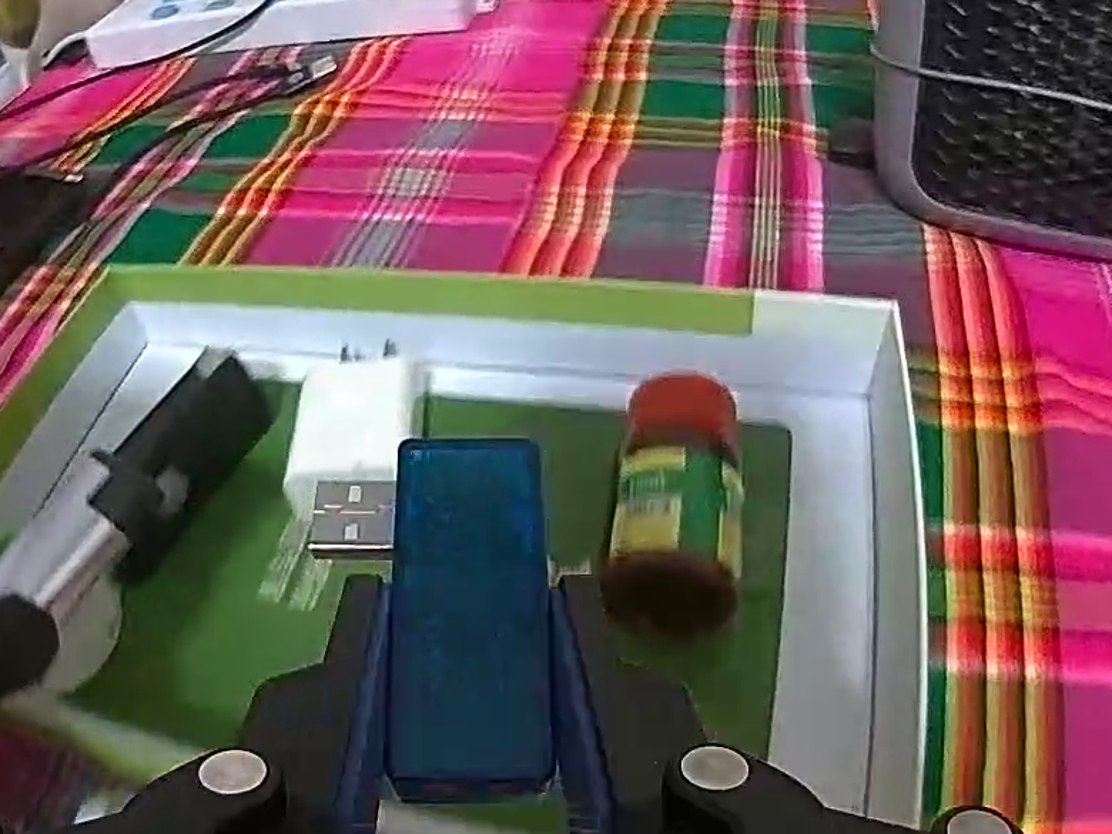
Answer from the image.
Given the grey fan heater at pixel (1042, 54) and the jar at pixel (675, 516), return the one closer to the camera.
The jar
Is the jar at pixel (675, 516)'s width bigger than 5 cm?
No
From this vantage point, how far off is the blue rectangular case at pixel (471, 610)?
11.4 cm
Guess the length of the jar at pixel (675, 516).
6.2 cm
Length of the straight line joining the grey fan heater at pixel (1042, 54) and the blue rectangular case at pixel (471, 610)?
23.3 cm
